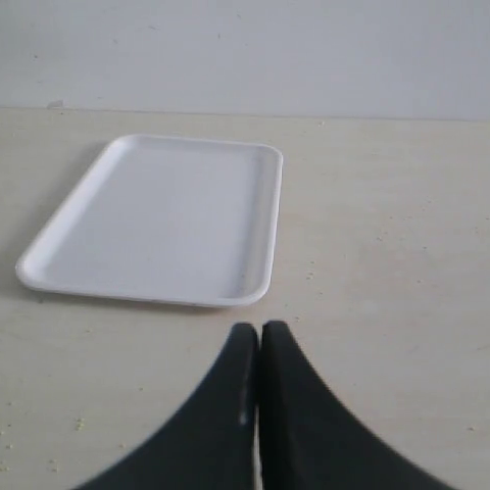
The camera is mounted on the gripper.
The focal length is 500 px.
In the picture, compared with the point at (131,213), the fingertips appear lower.
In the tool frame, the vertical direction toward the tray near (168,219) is down.
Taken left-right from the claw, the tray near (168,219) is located 0.083 metres left.
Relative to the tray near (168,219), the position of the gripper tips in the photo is lower.
